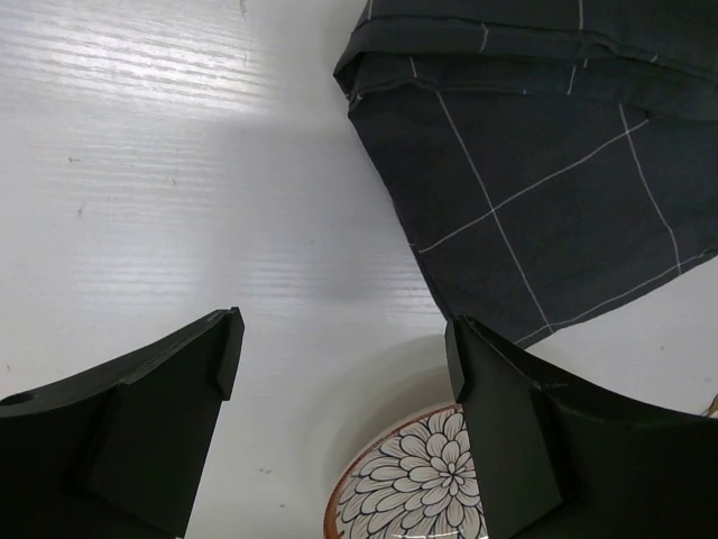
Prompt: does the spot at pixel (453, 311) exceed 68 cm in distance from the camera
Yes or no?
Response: no

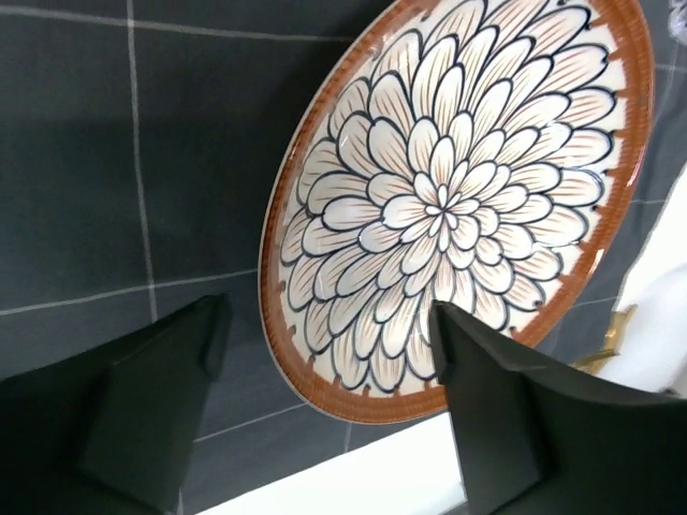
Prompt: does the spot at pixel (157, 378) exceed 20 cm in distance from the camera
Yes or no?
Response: no

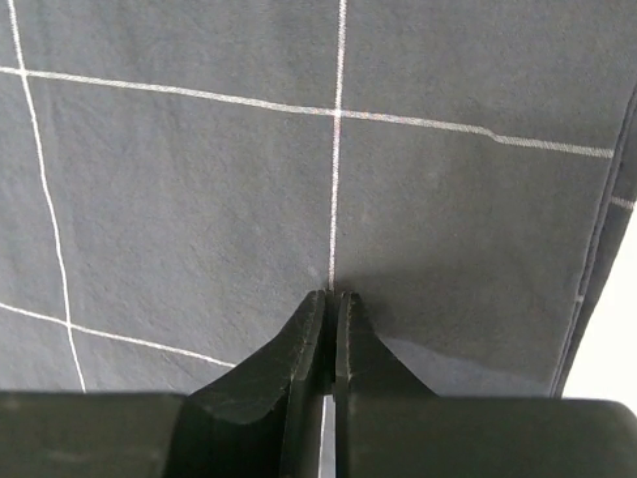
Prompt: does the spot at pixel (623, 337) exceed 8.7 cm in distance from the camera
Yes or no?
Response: yes

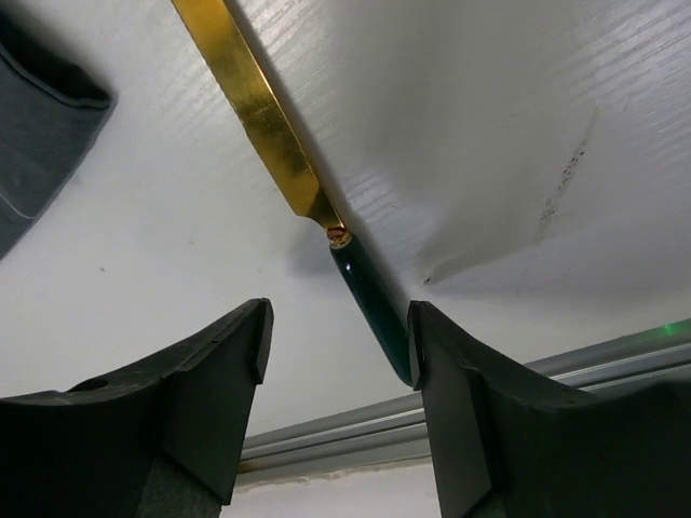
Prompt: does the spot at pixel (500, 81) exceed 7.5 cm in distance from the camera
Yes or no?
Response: yes

